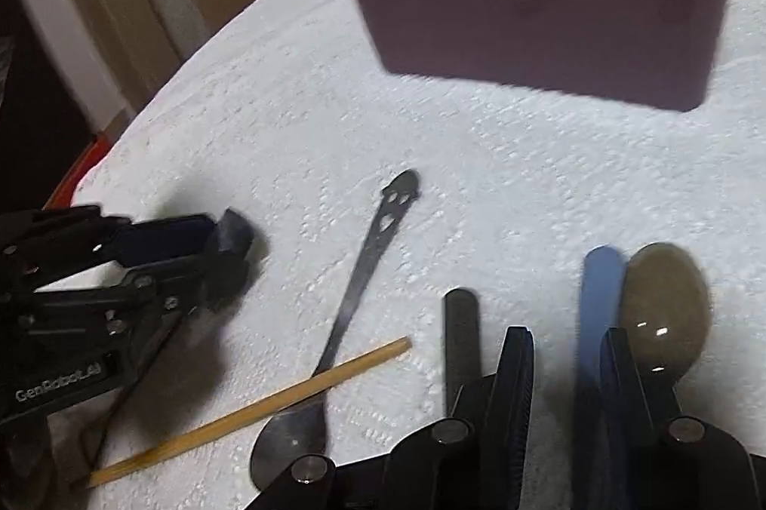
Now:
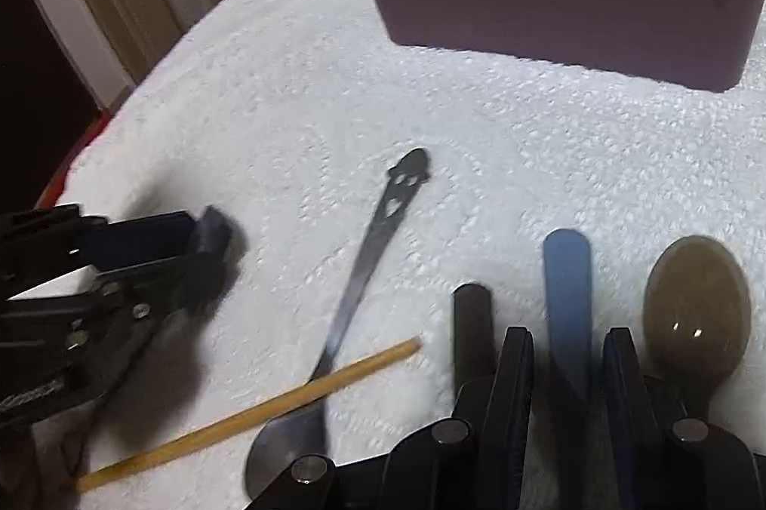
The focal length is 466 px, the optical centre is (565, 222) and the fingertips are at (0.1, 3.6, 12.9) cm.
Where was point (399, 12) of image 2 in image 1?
[391, 43]
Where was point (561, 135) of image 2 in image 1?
[539, 155]
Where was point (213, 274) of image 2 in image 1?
[235, 272]
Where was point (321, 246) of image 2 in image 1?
[322, 258]
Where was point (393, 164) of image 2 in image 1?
[386, 184]
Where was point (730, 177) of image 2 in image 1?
[694, 189]
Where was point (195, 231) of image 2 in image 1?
[214, 233]
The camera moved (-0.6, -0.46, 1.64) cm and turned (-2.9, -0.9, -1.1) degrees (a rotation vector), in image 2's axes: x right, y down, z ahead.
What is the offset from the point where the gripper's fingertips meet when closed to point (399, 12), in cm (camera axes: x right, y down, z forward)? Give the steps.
Same point in image 1: (391, 43)
Lens distortion: too large to triangulate
Estimated depth ≈ 19.7 cm
Right of the camera ≈ -8.0 cm
Down from the camera ≈ -10.1 cm
Offset = (right, down, depth) - fingertips = (-8.0, -10.1, 19.7) - (0.1, 3.6, 12.9) = (-8.1, -13.7, 6.8) cm
Would closing now pinch that exact spot? no
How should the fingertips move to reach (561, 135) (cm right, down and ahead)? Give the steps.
Same point in image 1: (539, 155)
Lens distortion: too large to triangulate
Estimated depth ≈ 17.3 cm
Right of the camera = (x - centre x) × depth / focal length = (561 - 565) × 17.3 / 466 = -0.1 cm
Down from the camera = (y - centre y) × depth / focal length = (135 - 222) × 17.3 / 466 = -3.2 cm
Offset = (right, down, depth) - fingertips = (-0.1, -3.2, 17.3) - (0.1, 3.6, 12.9) = (-0.2, -6.8, 4.4) cm
Would closing now pinch that exact spot? no
